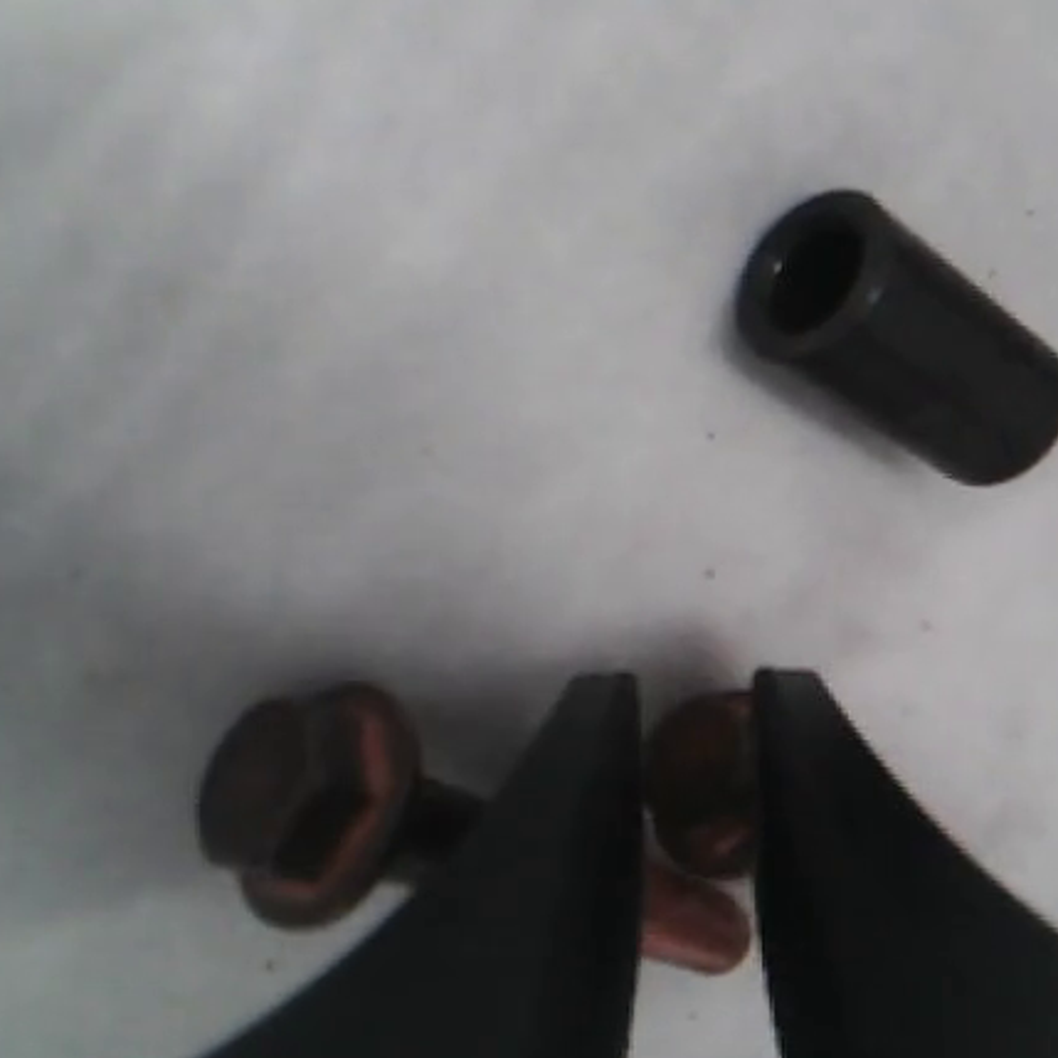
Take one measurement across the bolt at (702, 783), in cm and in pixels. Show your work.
True size ≈ 1.8 cm
Opposite edges: (702, 694), (702, 876)
Size in pixels = 876 - 694 = 182 px
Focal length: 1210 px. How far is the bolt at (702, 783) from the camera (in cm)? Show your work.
Distance = focal length * true size / size in pixels = 1210 * 1.8 / 182 = 12.0 cm
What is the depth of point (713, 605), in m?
0.132
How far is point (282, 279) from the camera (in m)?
0.095
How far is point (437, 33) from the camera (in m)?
0.094
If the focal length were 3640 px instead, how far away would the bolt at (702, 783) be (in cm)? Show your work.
Distance = focal length * true size / size in pixels = 3640 * 1.8 / 182 = 36.0 cm
